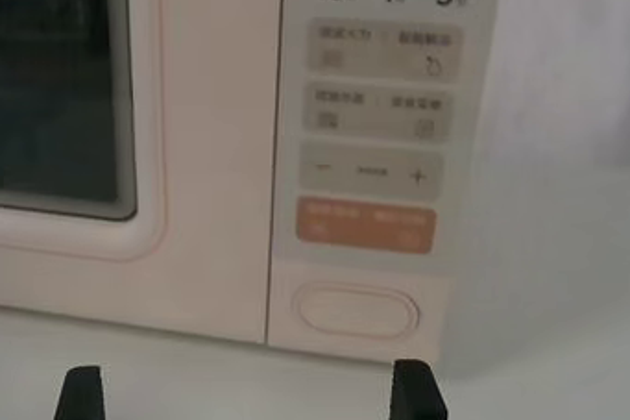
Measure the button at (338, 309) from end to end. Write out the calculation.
Real span: about 5.7 cm
Endpoints: (293, 305), (418, 317)
Apparent span = sqrt((418 - 293)^2 + (317 - 305)^2) = 126 px
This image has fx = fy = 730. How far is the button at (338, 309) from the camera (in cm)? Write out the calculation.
Depth = focal length * real span / apparent span = 730 * 5.7 / 126 = 33.0 cm
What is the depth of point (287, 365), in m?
0.360
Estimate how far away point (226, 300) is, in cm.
34.8
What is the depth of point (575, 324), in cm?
39.0
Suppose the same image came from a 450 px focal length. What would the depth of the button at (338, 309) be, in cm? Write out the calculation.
Depth = focal length * real span / apparent span = 450 * 5.7 / 126 = 20.4 cm
